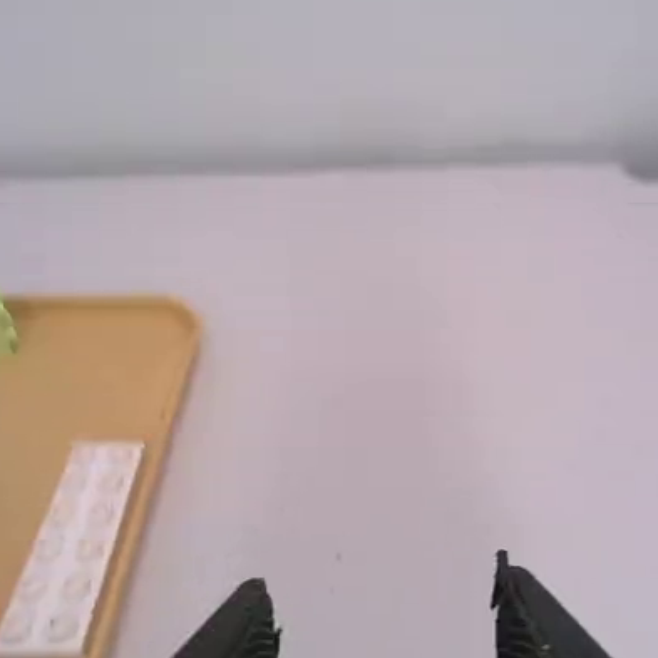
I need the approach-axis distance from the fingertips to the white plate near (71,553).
Approx. 0.126 m

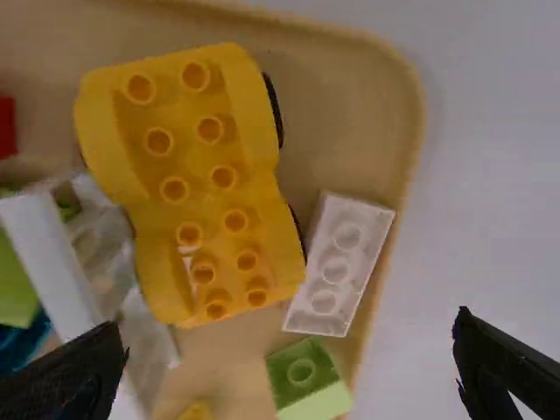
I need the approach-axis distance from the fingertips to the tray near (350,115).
Approx. 0.075 m

